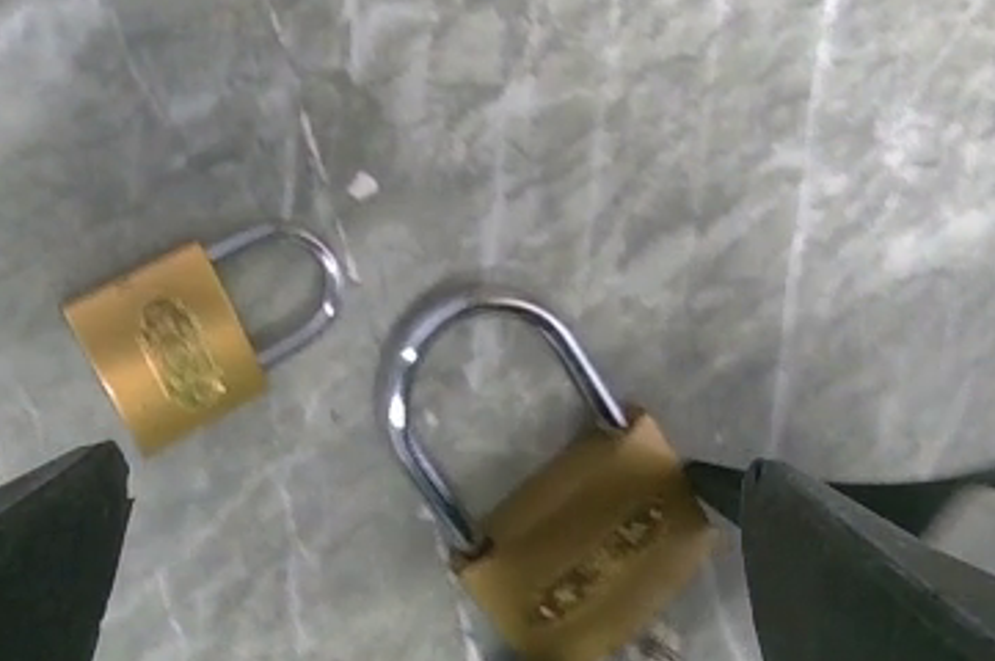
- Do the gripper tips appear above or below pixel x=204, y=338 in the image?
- Below.
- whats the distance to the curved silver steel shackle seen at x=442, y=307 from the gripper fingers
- Approximately 120 mm.
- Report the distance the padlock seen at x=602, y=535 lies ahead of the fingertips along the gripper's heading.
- Approximately 63 mm.
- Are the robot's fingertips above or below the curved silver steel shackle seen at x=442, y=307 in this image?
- Below.
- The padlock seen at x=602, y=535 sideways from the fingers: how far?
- Right: 39 mm.
